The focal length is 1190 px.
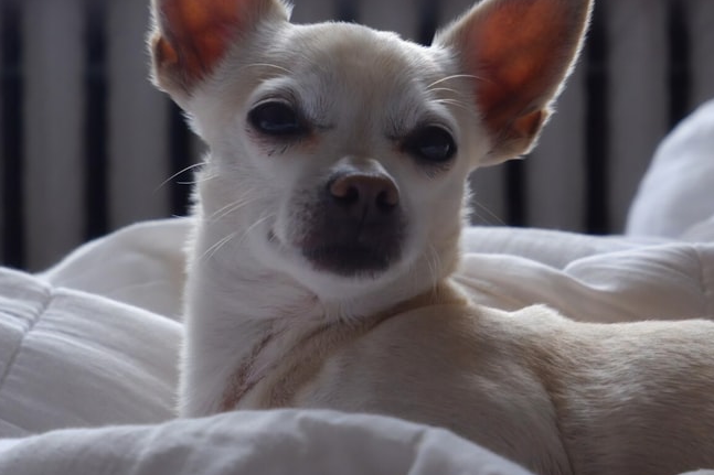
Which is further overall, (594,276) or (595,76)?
(595,76)

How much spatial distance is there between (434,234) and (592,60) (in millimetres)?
1727

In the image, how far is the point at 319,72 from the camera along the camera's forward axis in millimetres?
1079

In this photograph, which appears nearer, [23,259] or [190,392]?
[190,392]

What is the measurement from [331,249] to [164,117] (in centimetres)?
167

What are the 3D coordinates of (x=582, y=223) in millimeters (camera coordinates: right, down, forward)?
(511, -32, 2681)

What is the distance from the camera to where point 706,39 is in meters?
2.59

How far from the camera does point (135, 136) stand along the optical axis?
261cm

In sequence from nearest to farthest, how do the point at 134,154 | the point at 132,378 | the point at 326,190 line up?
the point at 326,190 < the point at 132,378 < the point at 134,154

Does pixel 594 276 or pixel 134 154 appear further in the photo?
pixel 134 154

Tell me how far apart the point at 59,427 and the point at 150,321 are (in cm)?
26

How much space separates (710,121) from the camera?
6.45 feet

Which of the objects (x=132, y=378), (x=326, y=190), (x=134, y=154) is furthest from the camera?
(x=134, y=154)

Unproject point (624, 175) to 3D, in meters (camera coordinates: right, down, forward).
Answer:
(0.60, -0.14, 2.65)

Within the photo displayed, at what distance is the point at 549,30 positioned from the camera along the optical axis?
1188 mm

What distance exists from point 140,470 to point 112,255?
830mm

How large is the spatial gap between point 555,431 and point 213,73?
0.53 m

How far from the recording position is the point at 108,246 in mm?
1527

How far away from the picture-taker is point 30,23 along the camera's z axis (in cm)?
260

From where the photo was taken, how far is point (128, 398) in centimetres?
116

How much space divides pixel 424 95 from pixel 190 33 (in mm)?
273

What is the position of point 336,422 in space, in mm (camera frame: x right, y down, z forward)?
(-13, 112, 724)

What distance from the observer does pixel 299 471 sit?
70 cm
